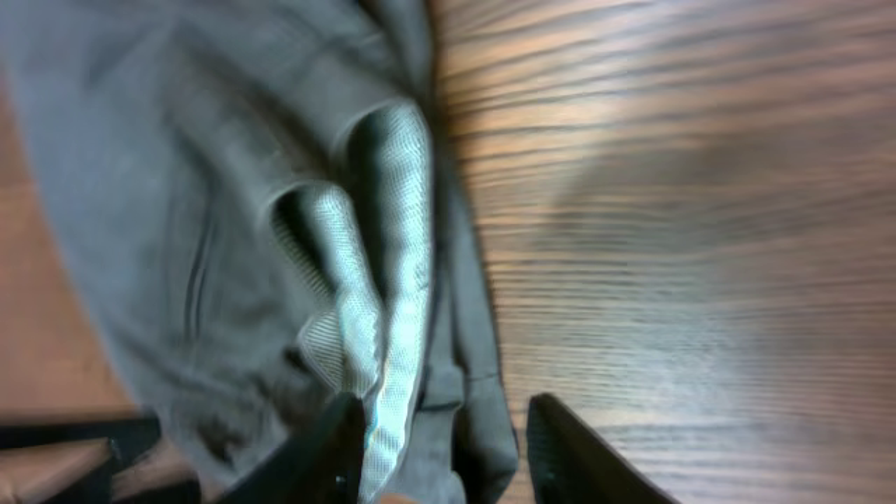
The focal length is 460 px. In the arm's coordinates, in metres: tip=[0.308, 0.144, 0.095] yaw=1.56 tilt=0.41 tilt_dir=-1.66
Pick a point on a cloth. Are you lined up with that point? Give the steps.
Cloth: at (238, 147)
Where the gripper would land: (549, 245)
Offset right in the picture ≈ -0.125 m
Offset up in the picture ≈ 0.036 m
Picture right, in the arm's axes = (cos(yaw), sin(yaw)) = (cos(1.56), sin(1.56)) = (0.011, 1.000)
Picture up, in the arm's axes = (-sin(yaw), cos(yaw)) = (-1.000, 0.011)
Move = offset right * picture right + offset up * picture up = -0.125 * (0.011, 1.000) + 0.036 * (-1.000, 0.011) = (-0.037, -0.125) m
Goal = tip + move = (0.308, 0.144) + (-0.037, -0.125) = (0.271, 0.019) m
Length of the move = sqrt((-0.037)^2 + (-0.125)^2) = 0.130 m
Lined up (within 0.02 m)? 0.130 >= 0.02, so no
